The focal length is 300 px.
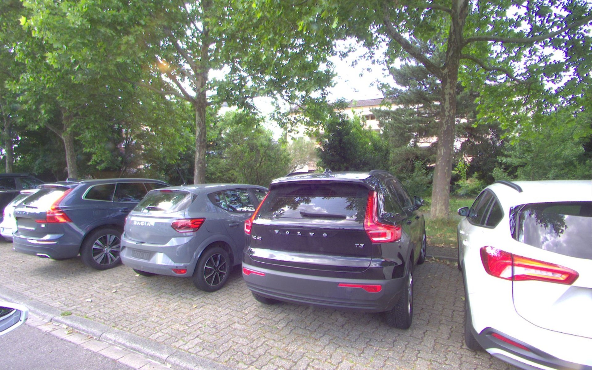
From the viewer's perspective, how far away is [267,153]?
2001 cm

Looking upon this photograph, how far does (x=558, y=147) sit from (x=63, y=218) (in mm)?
19733

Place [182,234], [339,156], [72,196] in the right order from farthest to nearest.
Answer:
1. [339,156]
2. [72,196]
3. [182,234]

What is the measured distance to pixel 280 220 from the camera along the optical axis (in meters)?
2.98

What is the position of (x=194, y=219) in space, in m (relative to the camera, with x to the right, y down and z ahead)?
(-1.37, 0.38, 4.08)

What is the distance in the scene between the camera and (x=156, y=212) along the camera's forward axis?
4210 mm

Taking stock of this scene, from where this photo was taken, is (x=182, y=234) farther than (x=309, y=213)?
Yes

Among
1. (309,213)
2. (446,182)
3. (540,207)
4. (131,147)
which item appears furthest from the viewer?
(131,147)

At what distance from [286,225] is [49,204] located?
468 cm

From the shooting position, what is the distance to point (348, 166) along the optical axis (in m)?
15.4

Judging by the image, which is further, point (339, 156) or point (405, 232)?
point (339, 156)

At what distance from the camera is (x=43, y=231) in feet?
16.7

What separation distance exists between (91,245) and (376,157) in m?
13.6

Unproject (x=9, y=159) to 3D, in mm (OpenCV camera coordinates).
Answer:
(-26256, -2748, 27699)

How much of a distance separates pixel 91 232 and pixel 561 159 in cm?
1828

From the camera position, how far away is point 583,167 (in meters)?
16.0

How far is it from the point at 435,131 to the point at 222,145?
77.4 ft

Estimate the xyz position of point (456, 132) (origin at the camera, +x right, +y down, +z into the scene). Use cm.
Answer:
(445, -157, 844)

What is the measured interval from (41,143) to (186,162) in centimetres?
1246

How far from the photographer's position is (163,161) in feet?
90.1

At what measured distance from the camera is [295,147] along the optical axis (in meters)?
31.7

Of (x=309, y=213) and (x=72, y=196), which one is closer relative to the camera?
(x=309, y=213)

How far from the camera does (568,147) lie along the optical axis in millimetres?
13856
